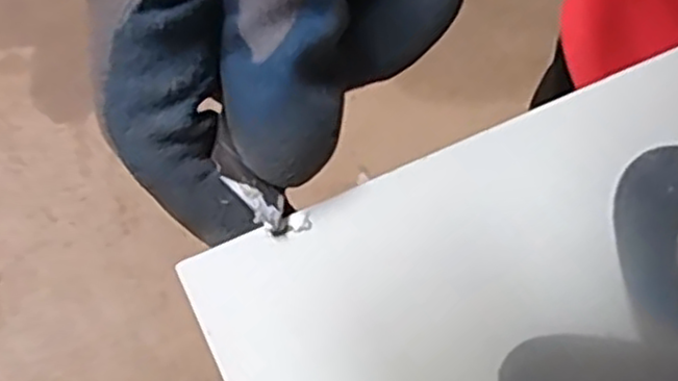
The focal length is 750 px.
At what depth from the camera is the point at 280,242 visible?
166 mm

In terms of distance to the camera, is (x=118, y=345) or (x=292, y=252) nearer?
(x=292, y=252)

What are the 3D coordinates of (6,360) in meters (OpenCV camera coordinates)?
(-0.428, 0.219, 0.914)

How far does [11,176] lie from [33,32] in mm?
234

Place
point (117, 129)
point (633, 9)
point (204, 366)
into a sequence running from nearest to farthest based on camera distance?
point (117, 129), point (633, 9), point (204, 366)

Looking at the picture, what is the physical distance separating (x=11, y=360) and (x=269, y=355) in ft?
2.883

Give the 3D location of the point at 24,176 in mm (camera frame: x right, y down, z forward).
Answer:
(-439, -20, 1011)

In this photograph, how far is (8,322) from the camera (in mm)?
938

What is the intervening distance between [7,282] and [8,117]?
9.66 inches

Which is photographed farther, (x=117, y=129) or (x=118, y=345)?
(x=118, y=345)

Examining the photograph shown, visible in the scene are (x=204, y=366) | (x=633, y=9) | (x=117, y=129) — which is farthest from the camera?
(x=204, y=366)

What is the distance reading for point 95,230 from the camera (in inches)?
38.98

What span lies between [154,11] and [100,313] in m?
0.850

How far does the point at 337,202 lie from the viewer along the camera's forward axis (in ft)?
0.562

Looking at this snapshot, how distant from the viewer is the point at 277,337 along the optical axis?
15.9 cm

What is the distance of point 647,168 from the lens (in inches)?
6.12

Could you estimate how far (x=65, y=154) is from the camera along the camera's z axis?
1.019 m

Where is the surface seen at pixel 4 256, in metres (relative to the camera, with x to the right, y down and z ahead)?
(-0.455, 0.089, 0.975)

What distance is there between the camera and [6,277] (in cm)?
96.2

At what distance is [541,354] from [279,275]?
2.34 inches

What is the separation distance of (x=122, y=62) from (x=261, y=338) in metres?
0.065

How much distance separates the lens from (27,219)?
3.259 feet
